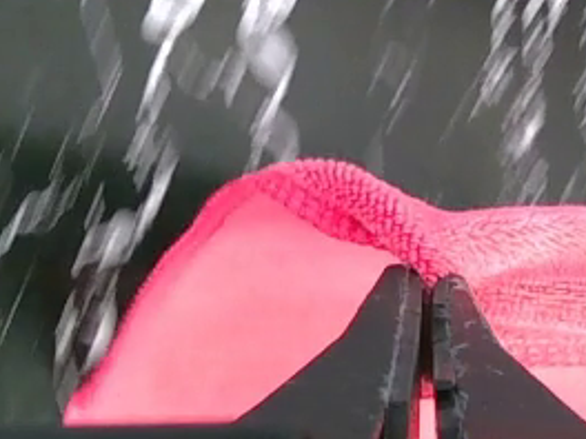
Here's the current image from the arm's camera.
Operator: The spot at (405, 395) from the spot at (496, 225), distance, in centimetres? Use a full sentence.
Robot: The real-world distance between the spot at (405, 395) and the spot at (496, 225) is approximately 7.4 centimetres.
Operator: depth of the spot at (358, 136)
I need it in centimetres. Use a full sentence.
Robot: The camera is separated from the spot at (358, 136) by 39.8 centimetres.
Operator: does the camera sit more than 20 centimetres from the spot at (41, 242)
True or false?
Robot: True
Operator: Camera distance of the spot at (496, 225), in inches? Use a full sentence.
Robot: The camera sees the spot at (496, 225) at a depth of 6.2 inches.
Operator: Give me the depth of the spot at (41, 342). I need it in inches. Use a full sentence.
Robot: The depth of the spot at (41, 342) is 13.6 inches.
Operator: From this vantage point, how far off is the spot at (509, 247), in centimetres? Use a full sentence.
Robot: The spot at (509, 247) is at a depth of 15.6 centimetres.
